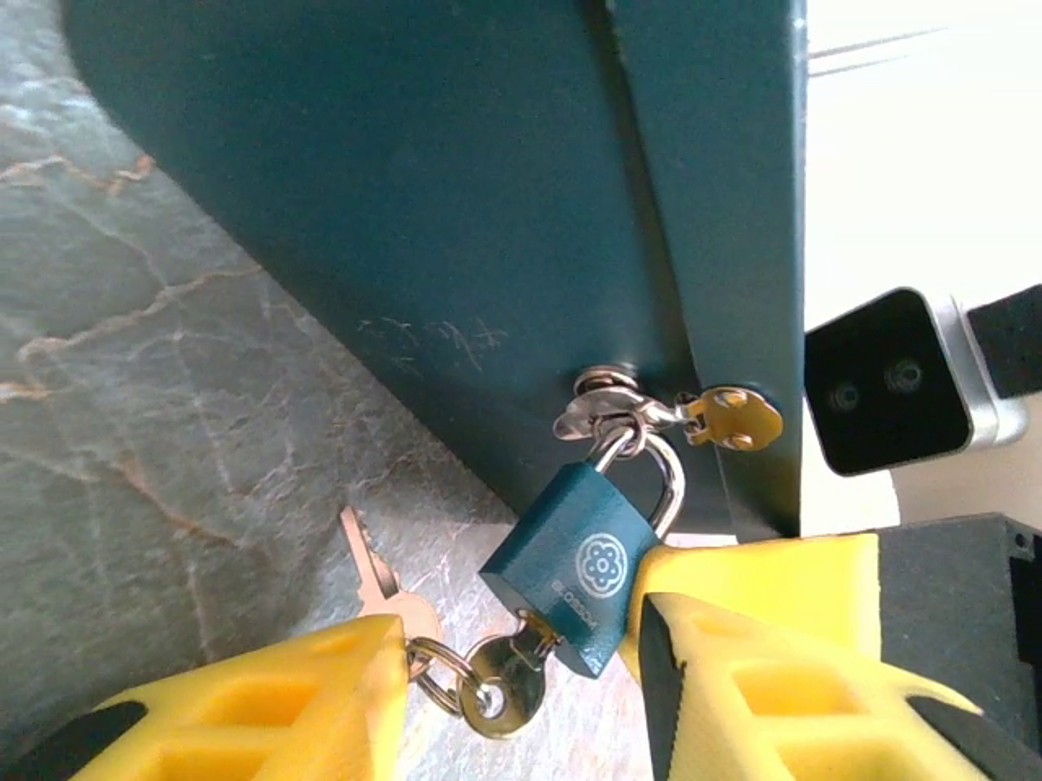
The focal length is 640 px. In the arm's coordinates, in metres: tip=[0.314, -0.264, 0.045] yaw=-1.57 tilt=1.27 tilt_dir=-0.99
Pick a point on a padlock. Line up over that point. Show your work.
Padlock: pixel (562, 568)
Spot straight below the gripper: (521, 628)
Error right in the image ≈ 0.007 m
Error up in the image ≈ 0.008 m
Image right, in the arm's axes = (cos(yaw), sin(yaw)) = (cos(-1.57), sin(-1.57)) = (0.001, -1.000)
Image up, in the arm's axes = (-sin(yaw), cos(yaw)) = (1.000, 0.001)
Move = error right × image right + error up × image up = 0.007 × (0.001, -1.000) + 0.008 × (1.000, 0.001) = (0.008, -0.007) m
Target = tip + move = (0.314, -0.264) + (0.008, -0.007) = (0.322, -0.271) m
Length of the move = √(0.008² + (-0.007)²) = 0.011 m
Already lined up (within 0.02 m)? 0.011 < 0.02, so yes
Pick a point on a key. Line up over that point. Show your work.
Key: pixel (381, 594)
Spot straight below the gripper: (521, 628)
Error right in the image ≈ 0.015 m (measured parallel to the ground, though from here the point appears left of the landing spot)
Error up in the image ≈ 0.000 m
Image right, in the arm's axes = (cos(yaw), sin(yaw)) = (cos(-1.57), sin(-1.57)) = (0.001, -1.000)
Image up, in the arm's axes = (-sin(yaw), cos(yaw)) = (1.000, 0.001)
Move = error right × image right + error up × image up = 0.015 × (0.001, -1.000) + 0.000 × (1.000, 0.001) = (0.000, -0.015) m
Target = tip + move = (0.314, -0.264) + (0.000, -0.015) = (0.314, -0.279) m
Length of the move = √(0.000² + (-0.015)²) = 0.015 m
Already lined up (within 0.02 m)? 0.015 < 0.02, so yes
